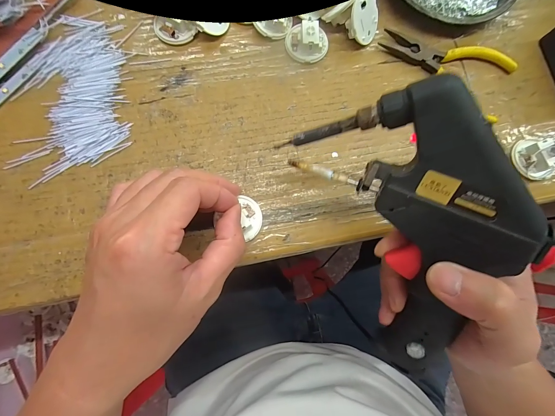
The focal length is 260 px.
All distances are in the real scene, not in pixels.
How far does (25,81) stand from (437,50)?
0.361 metres

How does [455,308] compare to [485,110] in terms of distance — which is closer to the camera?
[455,308]

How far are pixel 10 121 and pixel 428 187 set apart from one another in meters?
0.318

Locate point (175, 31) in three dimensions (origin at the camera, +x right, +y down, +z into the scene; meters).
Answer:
(-0.089, -0.155, 0.231)

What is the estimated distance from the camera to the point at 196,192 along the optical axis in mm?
155

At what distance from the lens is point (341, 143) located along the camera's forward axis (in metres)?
0.234

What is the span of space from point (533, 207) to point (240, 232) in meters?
0.163

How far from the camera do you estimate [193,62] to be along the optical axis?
0.772ft

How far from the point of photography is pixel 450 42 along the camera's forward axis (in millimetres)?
250

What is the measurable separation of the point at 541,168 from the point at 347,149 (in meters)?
0.166

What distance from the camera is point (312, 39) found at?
227mm

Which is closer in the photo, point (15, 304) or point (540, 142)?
point (15, 304)

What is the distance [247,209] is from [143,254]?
97 millimetres

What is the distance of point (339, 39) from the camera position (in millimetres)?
245

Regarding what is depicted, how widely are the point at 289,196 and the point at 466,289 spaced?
134 millimetres

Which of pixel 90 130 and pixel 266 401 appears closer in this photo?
pixel 90 130

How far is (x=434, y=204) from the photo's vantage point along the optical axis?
5.65 inches

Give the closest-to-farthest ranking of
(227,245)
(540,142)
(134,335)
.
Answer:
(134,335) → (227,245) → (540,142)

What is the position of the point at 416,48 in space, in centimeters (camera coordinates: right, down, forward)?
(12.7, -14.6, 24.1)

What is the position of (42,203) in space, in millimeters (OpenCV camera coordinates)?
(-187, -3, 210)

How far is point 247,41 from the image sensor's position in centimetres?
24.0

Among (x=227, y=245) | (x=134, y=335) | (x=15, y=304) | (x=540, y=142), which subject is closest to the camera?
(x=134, y=335)

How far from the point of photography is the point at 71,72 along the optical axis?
0.224 meters
